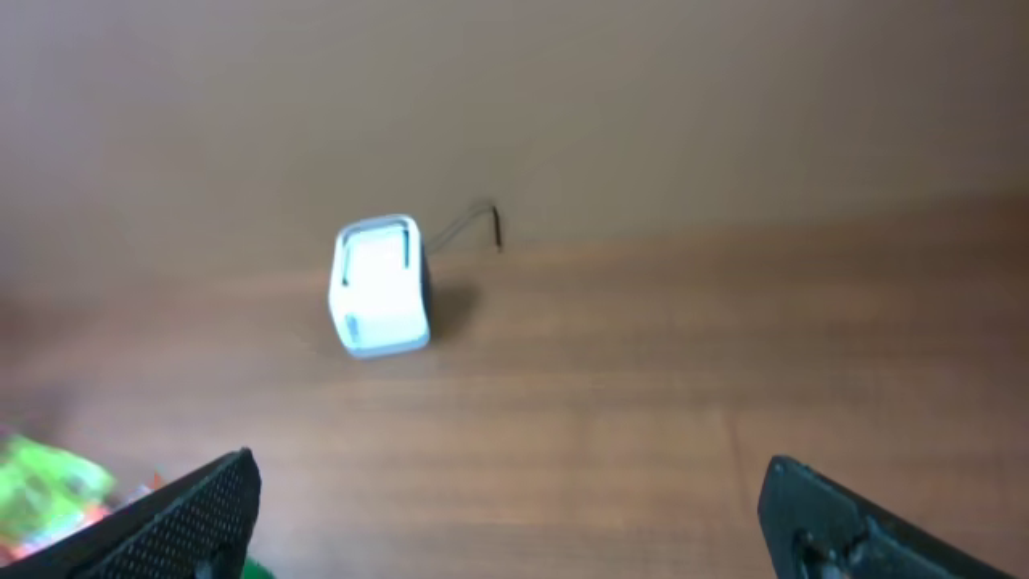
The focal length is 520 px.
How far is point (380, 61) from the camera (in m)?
0.558
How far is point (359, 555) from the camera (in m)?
0.334
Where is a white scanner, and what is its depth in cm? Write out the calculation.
Location: (380, 290)
Edges: (328, 294), (428, 278)
Span in the image = sqrt((428 - 328)^2 + (294 - 278)^2) = 101 px
True span ≈ 9.9 cm
Depth = focal length * true span / span in the image = 520 * 9.9 / 101 = 51.0 cm
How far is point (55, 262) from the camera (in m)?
0.772
